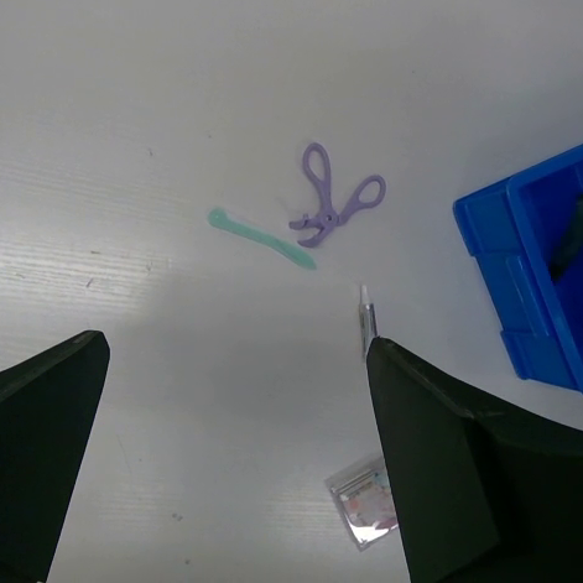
Robot self-check: advance 6.8 cm in gripper direction; still short of the blue bin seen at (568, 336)? -> Yes.
Does the blue bin appear on the left or right relative to the tool tip? -> Right.
